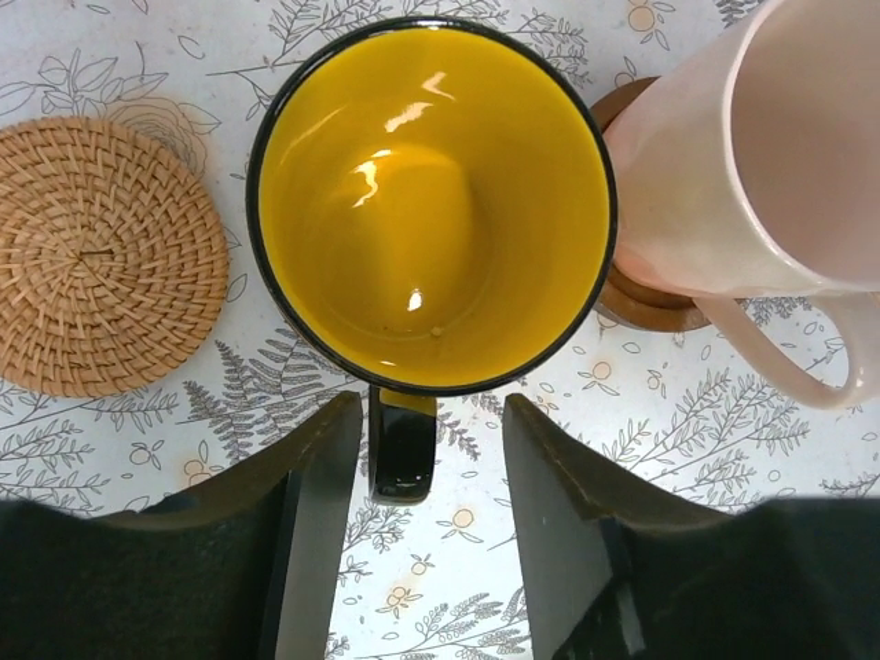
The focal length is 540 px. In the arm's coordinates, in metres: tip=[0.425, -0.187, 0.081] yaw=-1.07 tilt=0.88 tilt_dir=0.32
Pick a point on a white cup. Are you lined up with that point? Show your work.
White cup: at (747, 151)
Where the gripper would land if lowered vertically: (430, 404)
Error right in the picture ≈ 0.145 m
Error up in the picture ≈ 0.097 m
Picture right, in the arm's axes = (cos(yaw), sin(yaw)) = (cos(-1.07), sin(-1.07)) = (0.480, -0.877)
Picture up, in the arm's axes = (-sin(yaw), cos(yaw)) = (0.877, 0.480)
Move = error right × picture right + error up × picture up = 0.145 × (0.480, -0.877) + 0.097 × (0.877, 0.480) = (0.155, -0.081) m
Target = tip + move = (0.425, -0.187) + (0.155, -0.081) = (0.580, -0.268) m
Distance to move = √(0.155² + (-0.081)²) = 0.175 m
Lined up (within 0.02 m)? 0.175 ≥ 0.02, so no
